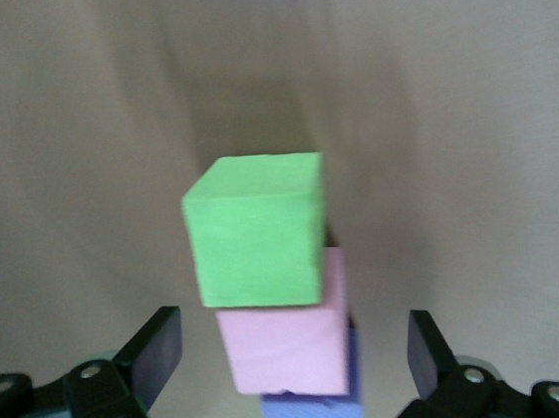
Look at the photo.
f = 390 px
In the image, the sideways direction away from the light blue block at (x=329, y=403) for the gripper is left.
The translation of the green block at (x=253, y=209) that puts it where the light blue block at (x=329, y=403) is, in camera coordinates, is 1.4 in right, 4.4 in down and 1.8 in forward.
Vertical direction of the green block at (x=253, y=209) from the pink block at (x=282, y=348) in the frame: up
